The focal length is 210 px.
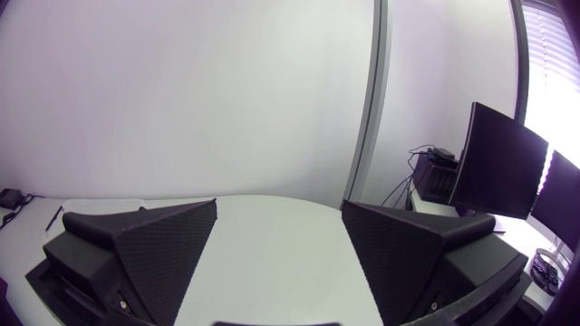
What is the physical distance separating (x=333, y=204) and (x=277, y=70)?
0.765 metres

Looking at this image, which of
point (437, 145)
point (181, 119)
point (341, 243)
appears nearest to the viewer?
point (341, 243)

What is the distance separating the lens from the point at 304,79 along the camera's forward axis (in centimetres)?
77.5

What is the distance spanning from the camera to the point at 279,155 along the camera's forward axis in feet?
2.826

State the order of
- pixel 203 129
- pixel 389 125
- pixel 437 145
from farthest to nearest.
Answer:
pixel 437 145, pixel 389 125, pixel 203 129

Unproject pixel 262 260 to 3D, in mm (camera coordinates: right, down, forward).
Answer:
(-55, 303, 522)

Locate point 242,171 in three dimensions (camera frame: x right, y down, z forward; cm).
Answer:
(-16.0, 7.7, 82.5)

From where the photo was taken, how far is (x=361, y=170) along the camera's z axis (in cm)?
72.5

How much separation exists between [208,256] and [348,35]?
0.984 meters

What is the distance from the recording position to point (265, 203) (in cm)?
79.5

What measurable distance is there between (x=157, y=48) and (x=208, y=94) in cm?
25.8

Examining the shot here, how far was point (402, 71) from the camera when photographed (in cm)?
97.0

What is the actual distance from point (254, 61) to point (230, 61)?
85 millimetres

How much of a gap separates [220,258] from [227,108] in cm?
50.1

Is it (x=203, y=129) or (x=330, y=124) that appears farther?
(x=330, y=124)

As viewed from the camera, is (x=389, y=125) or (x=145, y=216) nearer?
(x=145, y=216)

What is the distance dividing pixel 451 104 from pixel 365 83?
3.744 feet

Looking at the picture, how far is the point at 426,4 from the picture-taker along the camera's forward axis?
0.855m

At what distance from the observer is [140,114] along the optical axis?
0.594m

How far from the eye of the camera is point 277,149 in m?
0.848

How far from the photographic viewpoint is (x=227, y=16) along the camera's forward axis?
1.916 ft

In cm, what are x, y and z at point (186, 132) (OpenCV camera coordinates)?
(-34.3, -7.2, 68.4)

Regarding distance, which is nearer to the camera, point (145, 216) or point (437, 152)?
point (145, 216)
